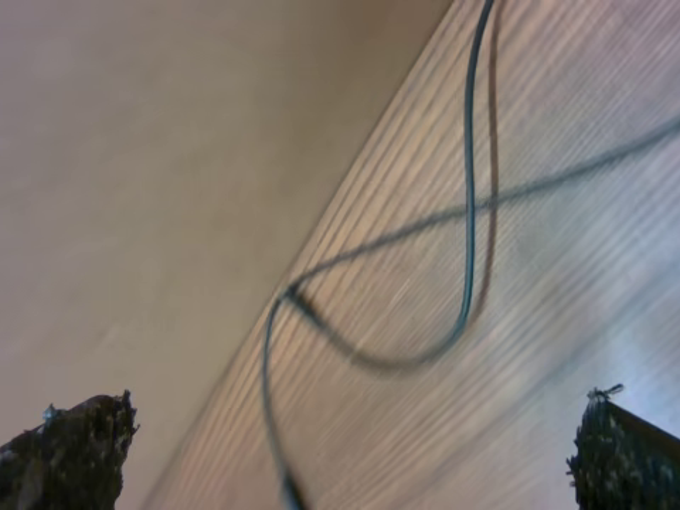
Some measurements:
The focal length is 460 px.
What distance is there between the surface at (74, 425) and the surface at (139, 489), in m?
Somewhere around 0.47 m.
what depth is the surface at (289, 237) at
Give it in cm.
Around 32 cm.
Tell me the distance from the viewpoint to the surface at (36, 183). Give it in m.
Maybe 0.20 m.
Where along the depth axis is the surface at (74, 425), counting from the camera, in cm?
Around 8 cm.
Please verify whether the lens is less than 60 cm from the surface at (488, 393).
yes
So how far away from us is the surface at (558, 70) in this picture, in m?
The depth is 0.21 m.
